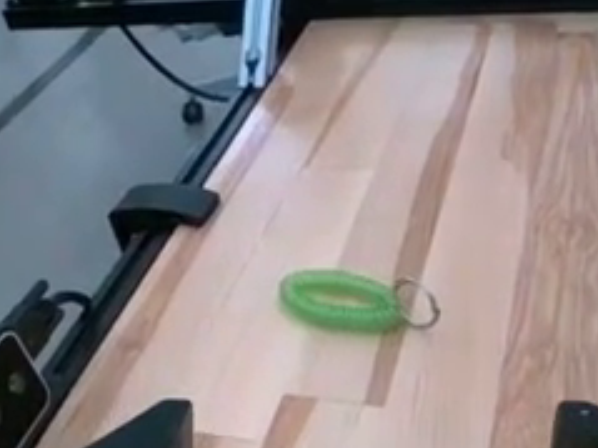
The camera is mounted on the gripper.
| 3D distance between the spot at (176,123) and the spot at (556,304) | 209 cm. |
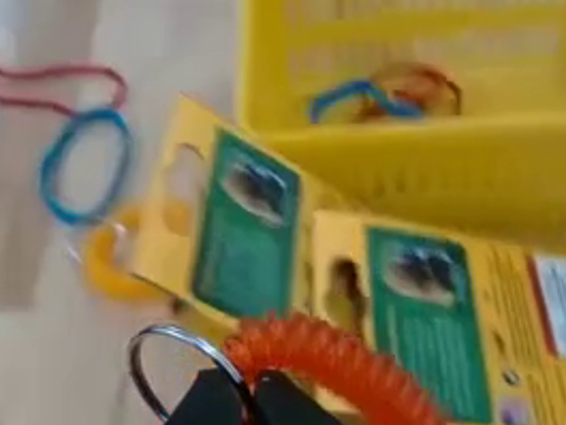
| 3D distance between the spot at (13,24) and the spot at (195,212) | 28 cm. |
